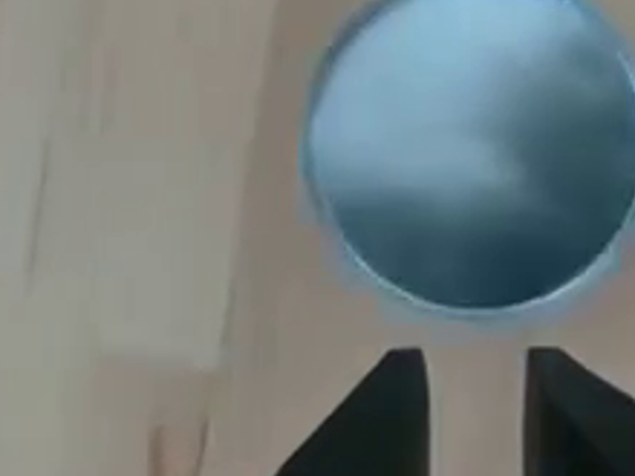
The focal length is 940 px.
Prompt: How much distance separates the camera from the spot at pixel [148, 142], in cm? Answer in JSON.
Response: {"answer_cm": 29.9}

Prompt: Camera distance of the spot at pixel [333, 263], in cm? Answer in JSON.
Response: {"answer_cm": 28.6}

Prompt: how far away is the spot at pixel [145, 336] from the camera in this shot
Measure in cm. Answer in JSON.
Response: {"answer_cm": 30.5}

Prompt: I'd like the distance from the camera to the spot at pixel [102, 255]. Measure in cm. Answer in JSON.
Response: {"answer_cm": 30.7}

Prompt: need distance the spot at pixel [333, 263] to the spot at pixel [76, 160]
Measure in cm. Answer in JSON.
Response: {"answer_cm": 9.1}

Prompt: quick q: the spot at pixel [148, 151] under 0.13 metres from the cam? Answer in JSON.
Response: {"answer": false}

